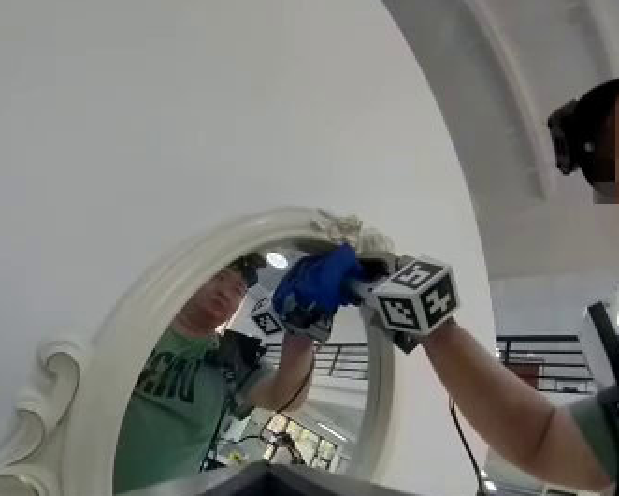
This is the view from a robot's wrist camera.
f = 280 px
(1) Which lies at a shorter distance from the camera: the spot at (199,313) or the spot at (485,171)?
Solution: The closer one is the spot at (199,313).
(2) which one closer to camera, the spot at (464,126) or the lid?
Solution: I can't see the lid here.
(3) Is the spot at (421,448) more in the foreground than the spot at (485,377)? Answer yes or no.
Solution: No.
